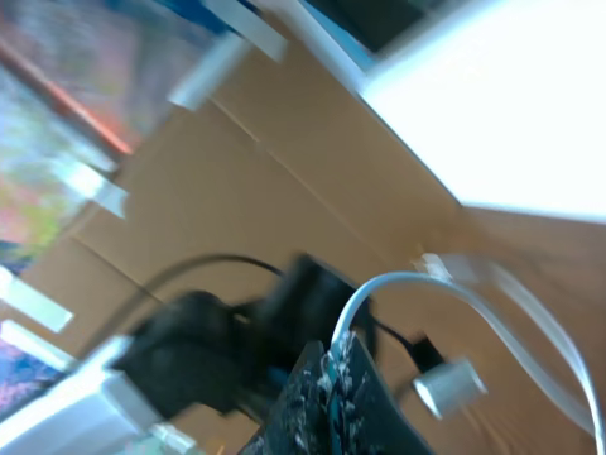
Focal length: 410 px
Point (596,175) is how far from the camera?
Options: 0.515 m | 0.742 m
=> 0.515 m
Which of point (429,240) and point (599,336) is at the greater distance from the camera?
Options: point (599,336) | point (429,240)
=> point (429,240)
What's the depth of point (222,145) in this frame?
Options: 0.826 m | 0.500 m | 1.365 m | 0.303 m
=> 0.826 m
Looking at this photo, is point (602,425) farther from the camera than point (102,143)?
Options: No | Yes
=> No
What distance is point (379,301) from the camera at?
Options: 0.508 m | 0.275 m | 0.937 m
=> 0.937 m
Can you measure point (102,143) to point (602,425)?
Options: 0.865 m | 2.905 m | 1.940 m | 1.295 m
=> 0.865 m
